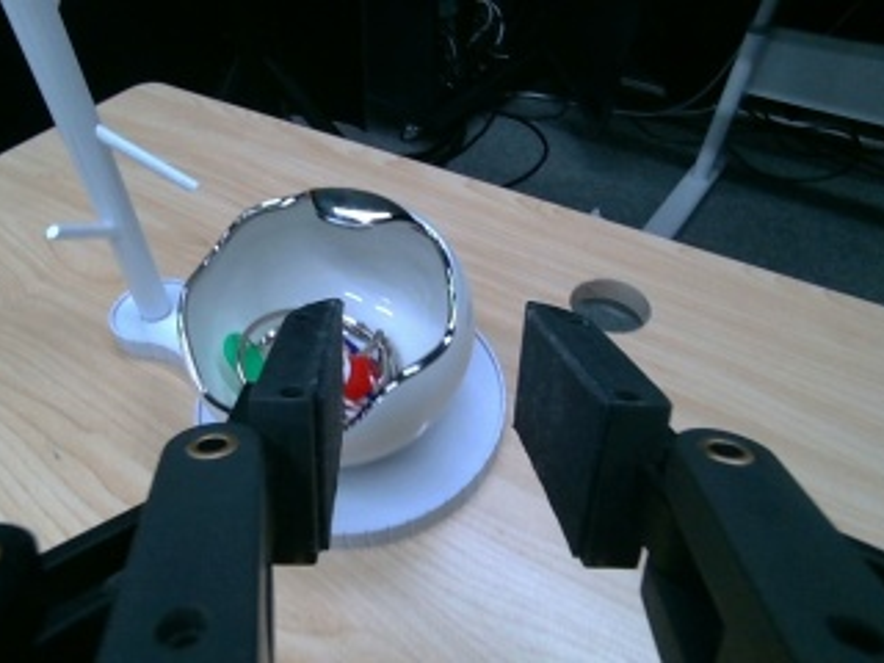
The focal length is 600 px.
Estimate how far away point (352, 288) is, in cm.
33.0
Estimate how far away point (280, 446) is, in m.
0.07
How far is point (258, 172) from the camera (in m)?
0.52
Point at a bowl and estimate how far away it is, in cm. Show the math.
Position in the image: (330, 241)
Opposite edges: (196, 268), (465, 369)
Span in the image = sqrt((465 - 196)^2 + (369 - 268)^2) = 287 px
Real span: about 13.7 cm
Distance from the camera = focal length * real span / span in the image = 600 * 13.7 / 287 = 28.6 cm
